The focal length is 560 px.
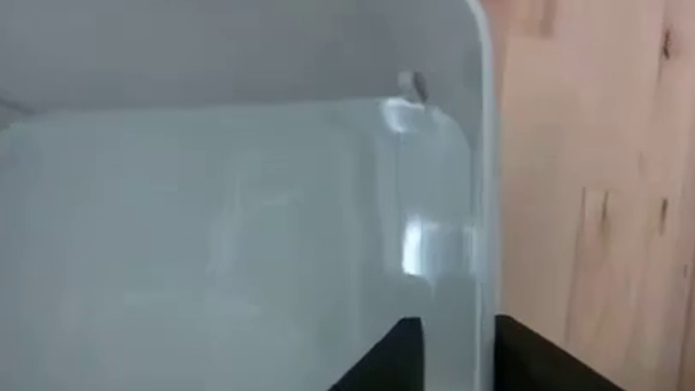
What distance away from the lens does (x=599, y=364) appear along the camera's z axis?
24.6cm

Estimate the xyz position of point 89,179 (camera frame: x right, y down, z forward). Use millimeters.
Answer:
(-106, -6, 243)

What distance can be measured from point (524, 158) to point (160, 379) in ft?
0.625

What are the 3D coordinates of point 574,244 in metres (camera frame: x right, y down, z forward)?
(0.108, 0.023, 0.254)

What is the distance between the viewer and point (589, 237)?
0.253m

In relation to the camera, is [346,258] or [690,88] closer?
[346,258]

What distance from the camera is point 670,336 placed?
239 mm

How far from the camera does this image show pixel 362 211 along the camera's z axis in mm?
216

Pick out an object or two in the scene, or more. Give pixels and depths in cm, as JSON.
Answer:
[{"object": "translucent white rectangular plastic basket", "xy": [192, 225], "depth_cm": 23.4}]

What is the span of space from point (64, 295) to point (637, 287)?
0.834 ft

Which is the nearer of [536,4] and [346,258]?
[346,258]

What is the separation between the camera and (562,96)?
262 mm

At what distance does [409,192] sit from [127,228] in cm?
11.9

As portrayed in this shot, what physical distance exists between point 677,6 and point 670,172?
78 millimetres

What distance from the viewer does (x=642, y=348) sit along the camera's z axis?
9.52 inches

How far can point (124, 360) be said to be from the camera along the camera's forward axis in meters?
0.232

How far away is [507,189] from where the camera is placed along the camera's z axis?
26.5cm
